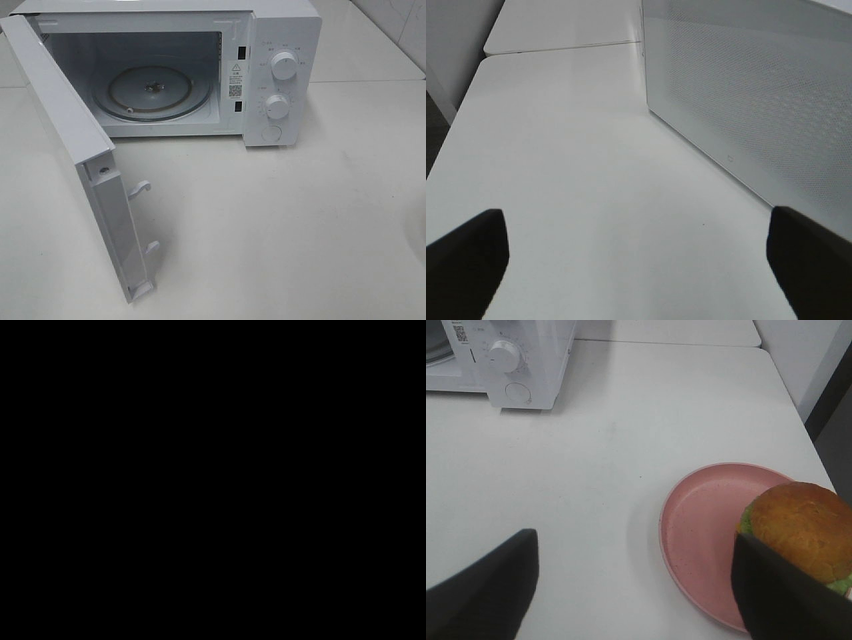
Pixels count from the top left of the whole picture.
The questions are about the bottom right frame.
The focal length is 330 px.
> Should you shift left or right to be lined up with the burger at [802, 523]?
From what I can see, right.
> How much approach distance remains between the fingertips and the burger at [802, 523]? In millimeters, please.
Around 159 millimeters forward.
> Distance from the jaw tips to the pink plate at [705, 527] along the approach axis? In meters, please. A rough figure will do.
That'd be 0.25 meters.
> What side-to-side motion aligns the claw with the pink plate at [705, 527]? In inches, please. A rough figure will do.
3 inches to the right, more or less.
